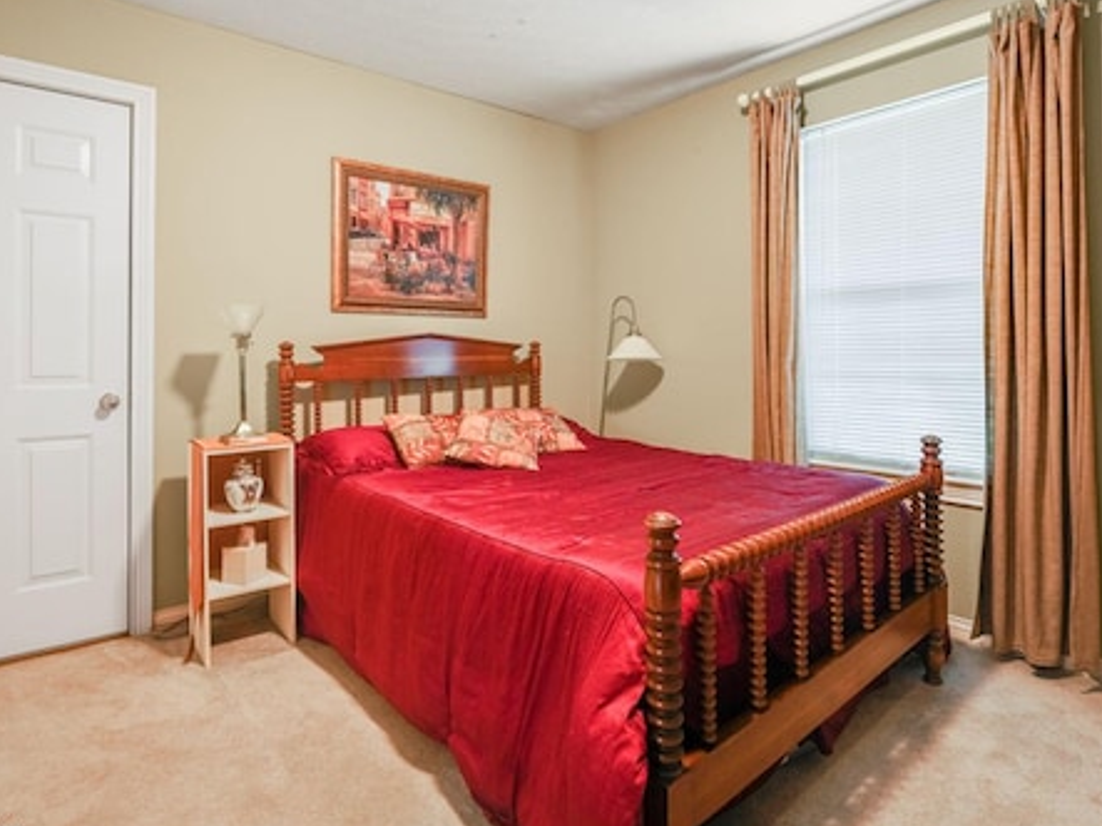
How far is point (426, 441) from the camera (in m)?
3.006
